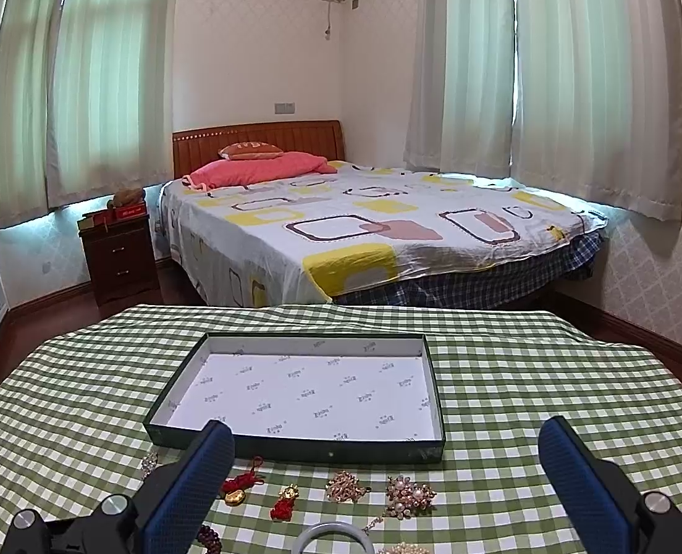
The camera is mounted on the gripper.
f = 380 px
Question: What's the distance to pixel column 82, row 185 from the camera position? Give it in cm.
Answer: 199.0

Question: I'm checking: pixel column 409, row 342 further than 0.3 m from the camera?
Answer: Yes

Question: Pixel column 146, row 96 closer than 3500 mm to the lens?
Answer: Yes

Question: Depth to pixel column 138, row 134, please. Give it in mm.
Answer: 2151

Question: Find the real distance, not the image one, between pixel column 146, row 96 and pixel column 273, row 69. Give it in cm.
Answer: 101.8

